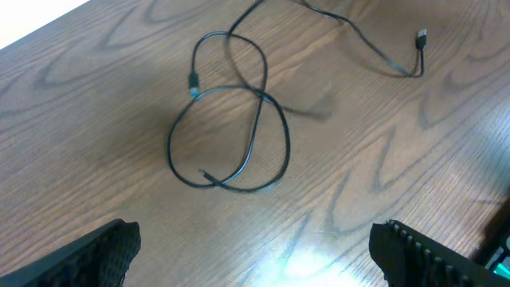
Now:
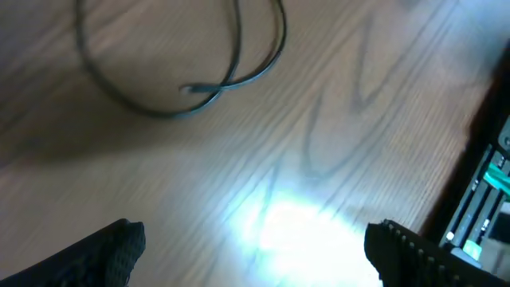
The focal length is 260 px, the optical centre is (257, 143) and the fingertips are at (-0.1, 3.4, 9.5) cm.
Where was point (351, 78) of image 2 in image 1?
[373, 167]
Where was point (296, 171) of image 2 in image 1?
[320, 224]
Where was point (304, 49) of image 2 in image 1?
[340, 142]
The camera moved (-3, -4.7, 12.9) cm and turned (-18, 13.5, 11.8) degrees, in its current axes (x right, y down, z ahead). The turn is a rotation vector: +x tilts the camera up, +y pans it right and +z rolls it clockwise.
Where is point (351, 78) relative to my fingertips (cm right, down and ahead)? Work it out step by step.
Match in image 1: (373, 167)
Lens distortion: small
Corrected for the turn = (373, 167) rotated by (18, -13.5, -11.8) degrees = (302, 68)
Disparity in x = 302 − 351 = -49 px
Pixels from centre = 302 − 257 = 45 px
Depth = (focal length × move right − pixels from centre × move ahead) / disparity = (260 × (-3) − 45 × 12.9) / (-49) = (-780 − 580.5) / (-49) = -1360.5 / (-49) = 27.8 cm
Right of the camera = (x − centre x) × depth / focal length = (351 − 257) × 27.8 / 260 = 10.1 cm
Down from the camera = (y − centre y) × depth / focal length = (78 − 143) × 27.8 / 260 = -7.0 cm
From the fingertips = (right, down, depth) − fingertips = (10.1, -7.0, 27.8) − (-0.1, 3.4, 9.5) = (10.2, -10.4, 18.3) cm
Would closing now pinch that exact spot? no
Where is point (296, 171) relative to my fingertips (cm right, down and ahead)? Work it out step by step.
Match in image 1: (320, 224)
Lens distortion: small
Corrected for the turn = (320, 224) rotated by (18, -13.5, -11.8) degrees = (262, 132)
Disparity in y = 132 − 171 = -39 px
Pixels from centre = 132 − 143 = -11 px
Depth = (focal length × move down − pixels from centre × move ahead) / disparity = (260 × (-4.7) − (-11) × 12.9) / (-39) = (-1222 − (-141.9)) / (-39) = -1080.1 / (-39) = 27.7 cm
Right of the camera = (x − centre x) × depth / focal length = (296 − 257) × 27.7 / 260 = 4.2 cm
Down from the camera = (y − centre y) × depth / focal length = (171 − 143) × 27.7 / 260 = 3.0 cm
From the fingertips = (right, down, depth) − fingertips = (4.2, 3.0, 27.7) − (-0.1, 3.4, 9.5) = (4.3, -0.4, 18.2) cm
Would closing now pinch that exact spot? no
